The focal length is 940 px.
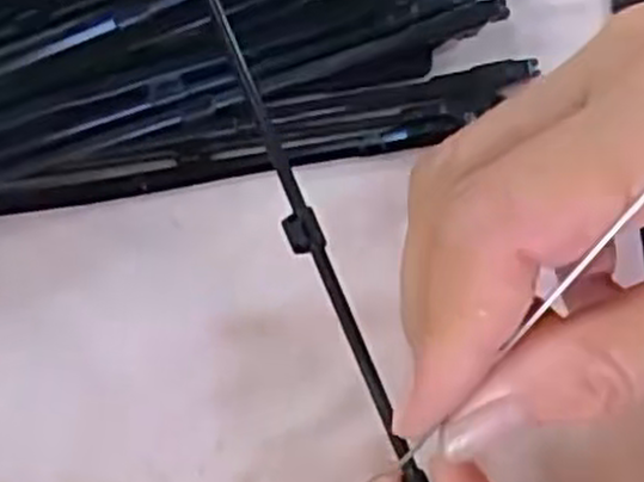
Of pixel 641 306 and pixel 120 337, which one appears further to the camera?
pixel 120 337

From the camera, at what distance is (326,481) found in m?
0.221

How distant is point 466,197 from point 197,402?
0.100 m

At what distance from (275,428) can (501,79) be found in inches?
4.20

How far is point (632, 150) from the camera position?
0.154 metres

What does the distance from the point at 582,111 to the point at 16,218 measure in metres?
0.157

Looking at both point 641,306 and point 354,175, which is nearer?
point 641,306

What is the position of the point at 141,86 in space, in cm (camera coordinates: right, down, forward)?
(-4.7, -4.0, 24.4)

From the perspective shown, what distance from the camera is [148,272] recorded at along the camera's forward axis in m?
0.245

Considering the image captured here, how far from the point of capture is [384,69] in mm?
254

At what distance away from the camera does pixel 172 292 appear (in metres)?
0.242

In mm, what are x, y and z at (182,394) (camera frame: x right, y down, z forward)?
(-34, 37, 233)

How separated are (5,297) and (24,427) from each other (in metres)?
0.035

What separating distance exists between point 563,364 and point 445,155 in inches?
1.75

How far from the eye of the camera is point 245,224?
0.243 metres

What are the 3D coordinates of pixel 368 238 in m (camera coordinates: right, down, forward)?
(0.012, -0.001, 0.238)

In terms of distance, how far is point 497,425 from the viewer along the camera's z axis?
174 millimetres

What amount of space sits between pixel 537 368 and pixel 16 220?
0.149m

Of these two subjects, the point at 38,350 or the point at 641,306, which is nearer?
the point at 641,306

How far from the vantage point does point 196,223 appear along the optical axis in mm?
246

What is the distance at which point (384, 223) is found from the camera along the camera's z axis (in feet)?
0.785
